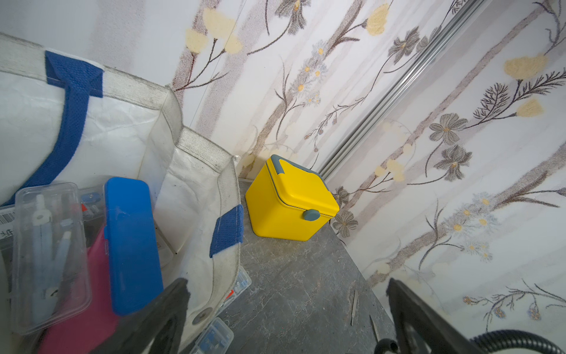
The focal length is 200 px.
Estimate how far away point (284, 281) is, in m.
0.454
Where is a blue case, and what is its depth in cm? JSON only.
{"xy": [136, 283], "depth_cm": 21.7}
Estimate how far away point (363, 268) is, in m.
0.746
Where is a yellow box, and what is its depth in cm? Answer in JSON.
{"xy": [291, 203], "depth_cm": 44.4}
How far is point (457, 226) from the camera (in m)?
0.593
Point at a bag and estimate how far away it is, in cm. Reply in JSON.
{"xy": [132, 140], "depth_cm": 25.5}
